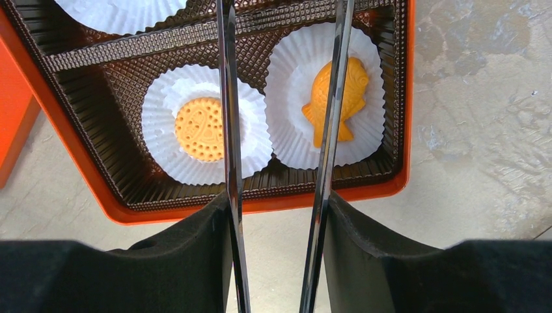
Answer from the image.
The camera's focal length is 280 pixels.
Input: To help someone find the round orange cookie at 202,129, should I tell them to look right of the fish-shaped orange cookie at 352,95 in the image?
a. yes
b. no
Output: b. no
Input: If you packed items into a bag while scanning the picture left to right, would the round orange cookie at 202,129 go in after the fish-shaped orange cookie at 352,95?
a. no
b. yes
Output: a. no
